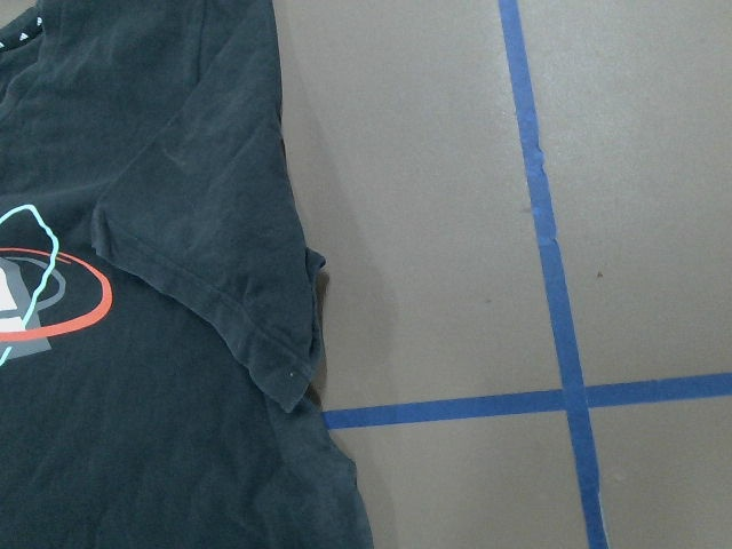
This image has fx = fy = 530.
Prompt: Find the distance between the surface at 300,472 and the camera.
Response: approximately 26.7 cm

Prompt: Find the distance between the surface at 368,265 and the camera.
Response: approximately 29.2 cm

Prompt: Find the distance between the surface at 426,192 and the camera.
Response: approximately 29.1 cm

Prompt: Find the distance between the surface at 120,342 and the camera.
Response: approximately 32.7 cm

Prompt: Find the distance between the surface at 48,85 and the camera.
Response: approximately 38.2 cm

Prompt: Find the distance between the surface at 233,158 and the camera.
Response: approximately 30.6 cm

